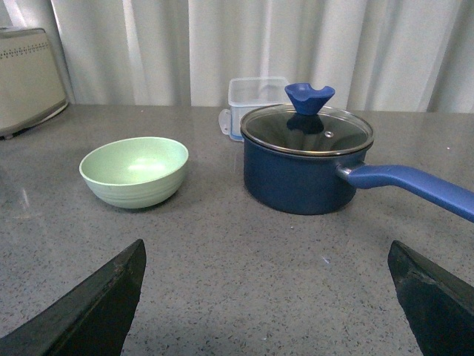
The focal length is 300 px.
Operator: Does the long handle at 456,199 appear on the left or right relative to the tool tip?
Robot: right
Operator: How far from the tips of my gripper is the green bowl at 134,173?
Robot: 36.9 cm
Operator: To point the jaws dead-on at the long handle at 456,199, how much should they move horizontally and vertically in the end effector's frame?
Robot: right by 16.7 cm, then down by 6.0 cm
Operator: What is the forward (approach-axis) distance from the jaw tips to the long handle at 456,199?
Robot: 12.0 cm
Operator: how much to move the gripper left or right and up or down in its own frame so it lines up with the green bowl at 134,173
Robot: left by 16.0 cm, then down by 13.7 cm
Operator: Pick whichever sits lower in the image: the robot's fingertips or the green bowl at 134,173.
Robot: the robot's fingertips
